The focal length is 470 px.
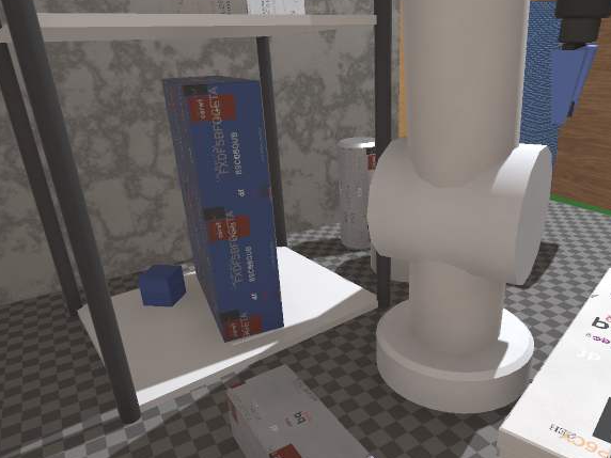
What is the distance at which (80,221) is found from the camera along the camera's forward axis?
282 mm

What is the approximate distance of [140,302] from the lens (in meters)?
0.49

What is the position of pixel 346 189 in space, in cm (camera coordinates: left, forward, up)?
(-5.0, 57.2, 4.7)

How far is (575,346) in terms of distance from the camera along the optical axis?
225 mm

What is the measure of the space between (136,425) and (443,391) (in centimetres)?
21.4

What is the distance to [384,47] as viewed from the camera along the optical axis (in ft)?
1.23

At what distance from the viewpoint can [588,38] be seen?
1.666 ft

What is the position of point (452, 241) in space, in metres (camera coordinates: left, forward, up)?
(-0.090, 0.283, -0.008)

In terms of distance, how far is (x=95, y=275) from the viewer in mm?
294

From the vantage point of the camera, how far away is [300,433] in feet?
0.84

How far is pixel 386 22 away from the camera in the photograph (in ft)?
1.21

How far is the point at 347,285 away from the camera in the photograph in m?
0.49

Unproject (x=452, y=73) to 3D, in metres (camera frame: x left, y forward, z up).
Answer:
(-0.078, 0.251, 0.083)

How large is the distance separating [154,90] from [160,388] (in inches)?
22.89
